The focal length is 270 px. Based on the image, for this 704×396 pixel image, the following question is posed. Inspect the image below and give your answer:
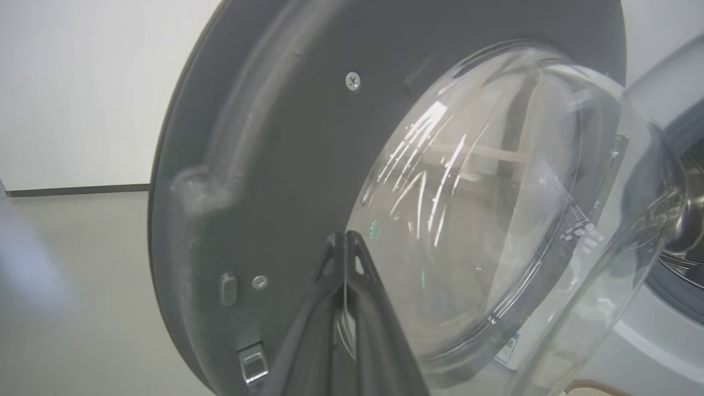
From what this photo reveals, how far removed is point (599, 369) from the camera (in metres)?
0.410

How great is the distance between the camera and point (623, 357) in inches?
14.94

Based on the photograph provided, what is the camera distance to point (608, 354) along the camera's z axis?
39.4 cm

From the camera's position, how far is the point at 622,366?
38.3cm

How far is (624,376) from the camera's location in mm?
384
